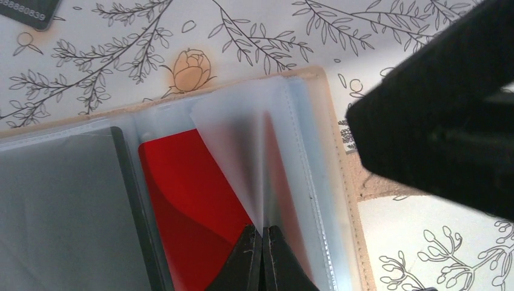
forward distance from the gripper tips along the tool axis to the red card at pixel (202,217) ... 1.0 cm
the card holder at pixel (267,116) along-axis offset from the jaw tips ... 3.4 cm
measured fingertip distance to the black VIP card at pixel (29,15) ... 13.5 cm
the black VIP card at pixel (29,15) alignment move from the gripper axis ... 10.0 cm left and 7.5 cm up
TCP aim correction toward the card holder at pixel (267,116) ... 0.1 cm right and 3.5 cm up
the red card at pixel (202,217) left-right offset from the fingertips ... 2.4 cm left
